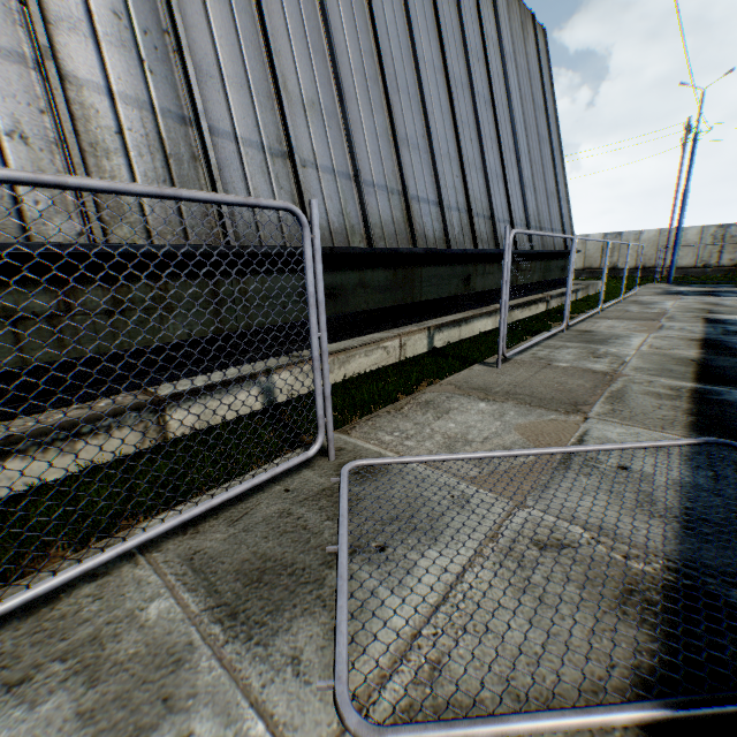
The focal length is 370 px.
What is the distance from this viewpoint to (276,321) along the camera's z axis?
5668mm

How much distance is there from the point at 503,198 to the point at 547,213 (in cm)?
431

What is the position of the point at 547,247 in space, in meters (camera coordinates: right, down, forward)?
(7.08, -4.80, 14.56)

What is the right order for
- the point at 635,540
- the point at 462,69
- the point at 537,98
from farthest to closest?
1. the point at 537,98
2. the point at 462,69
3. the point at 635,540

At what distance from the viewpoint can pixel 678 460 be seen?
10.3ft

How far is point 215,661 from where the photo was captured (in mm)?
1688

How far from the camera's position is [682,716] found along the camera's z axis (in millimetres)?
1395

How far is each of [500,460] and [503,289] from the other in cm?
332

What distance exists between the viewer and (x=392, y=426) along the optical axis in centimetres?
406

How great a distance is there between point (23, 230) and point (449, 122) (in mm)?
9576

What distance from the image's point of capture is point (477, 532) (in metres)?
2.43

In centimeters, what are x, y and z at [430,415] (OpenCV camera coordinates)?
(72, 55, 433)

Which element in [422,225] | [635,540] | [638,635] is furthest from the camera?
[422,225]

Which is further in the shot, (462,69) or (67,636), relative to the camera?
(462,69)

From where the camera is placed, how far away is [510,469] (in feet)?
10.3

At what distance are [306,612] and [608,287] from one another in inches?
925

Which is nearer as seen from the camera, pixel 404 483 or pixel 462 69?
pixel 404 483

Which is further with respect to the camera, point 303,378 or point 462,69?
point 462,69

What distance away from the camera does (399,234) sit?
7680mm

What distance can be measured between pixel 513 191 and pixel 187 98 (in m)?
10.8

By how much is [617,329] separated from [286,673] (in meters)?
9.96

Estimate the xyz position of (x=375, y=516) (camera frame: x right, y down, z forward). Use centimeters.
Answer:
(5, 105, 262)

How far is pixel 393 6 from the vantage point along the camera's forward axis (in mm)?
8102
